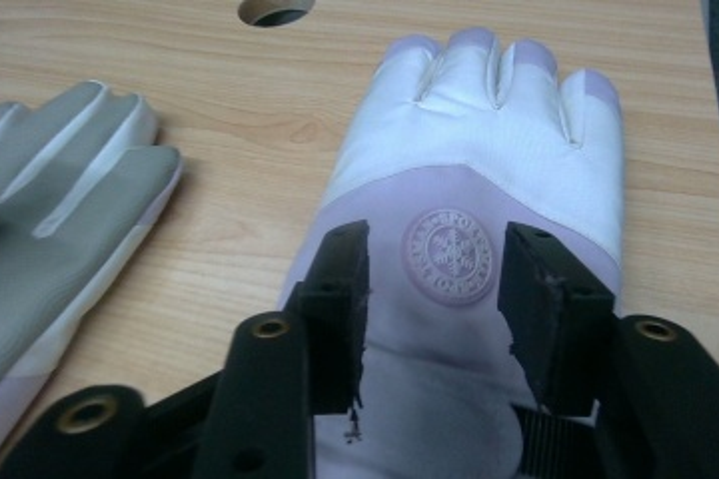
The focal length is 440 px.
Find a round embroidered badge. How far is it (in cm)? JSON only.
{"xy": [448, 250], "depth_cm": 12.6}
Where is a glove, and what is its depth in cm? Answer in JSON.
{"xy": [482, 146], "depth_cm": 14.8}
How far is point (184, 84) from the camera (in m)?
0.240
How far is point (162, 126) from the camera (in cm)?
22.2
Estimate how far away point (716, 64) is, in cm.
110.6
